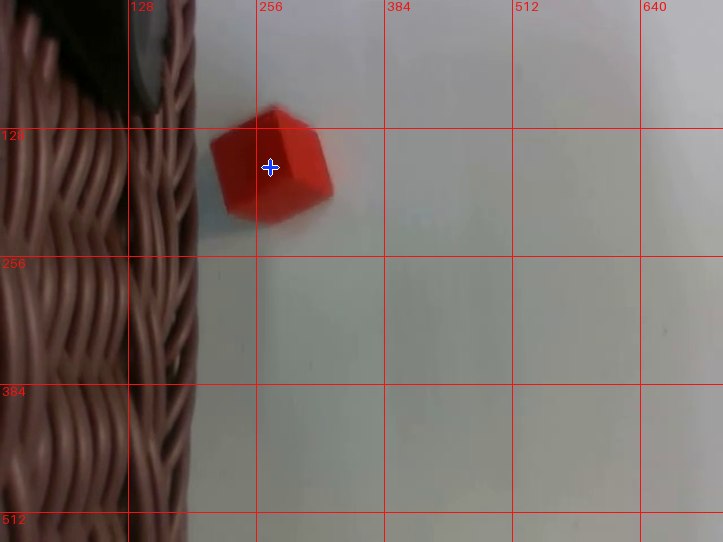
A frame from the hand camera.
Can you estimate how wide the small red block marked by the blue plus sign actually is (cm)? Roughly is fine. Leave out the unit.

4

